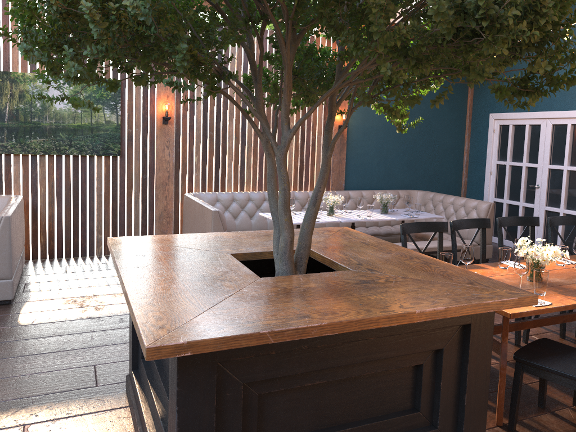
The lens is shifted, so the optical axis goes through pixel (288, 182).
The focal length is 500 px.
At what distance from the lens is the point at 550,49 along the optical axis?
1.91m

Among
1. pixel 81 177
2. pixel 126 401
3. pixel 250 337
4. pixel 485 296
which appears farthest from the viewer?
pixel 81 177

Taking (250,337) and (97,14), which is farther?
(97,14)

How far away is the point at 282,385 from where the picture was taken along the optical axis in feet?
6.73

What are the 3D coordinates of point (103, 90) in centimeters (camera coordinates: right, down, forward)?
(-238, -118, 642)

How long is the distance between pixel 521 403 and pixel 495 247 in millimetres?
5224

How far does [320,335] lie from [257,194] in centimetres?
545

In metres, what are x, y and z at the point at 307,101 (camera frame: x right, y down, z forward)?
(0.13, -0.52, 3.23)

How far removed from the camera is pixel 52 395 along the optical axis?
10.3ft

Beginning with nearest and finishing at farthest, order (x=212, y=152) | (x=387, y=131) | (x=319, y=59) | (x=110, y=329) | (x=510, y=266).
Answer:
(x=319, y=59)
(x=510, y=266)
(x=110, y=329)
(x=212, y=152)
(x=387, y=131)

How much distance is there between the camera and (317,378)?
6.94 ft

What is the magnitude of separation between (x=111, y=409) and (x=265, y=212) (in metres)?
4.40

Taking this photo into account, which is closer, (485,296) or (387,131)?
(485,296)

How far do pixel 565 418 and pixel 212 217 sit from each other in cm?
362

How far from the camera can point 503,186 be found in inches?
331

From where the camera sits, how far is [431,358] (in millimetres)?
2361

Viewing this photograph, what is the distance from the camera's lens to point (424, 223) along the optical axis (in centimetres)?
416

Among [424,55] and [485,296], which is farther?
[424,55]

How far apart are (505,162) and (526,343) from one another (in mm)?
4693

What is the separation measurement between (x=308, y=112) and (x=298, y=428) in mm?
1451

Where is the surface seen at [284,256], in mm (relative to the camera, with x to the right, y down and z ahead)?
(-20, 395, 2664)

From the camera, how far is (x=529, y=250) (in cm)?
341

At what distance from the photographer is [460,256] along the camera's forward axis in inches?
138
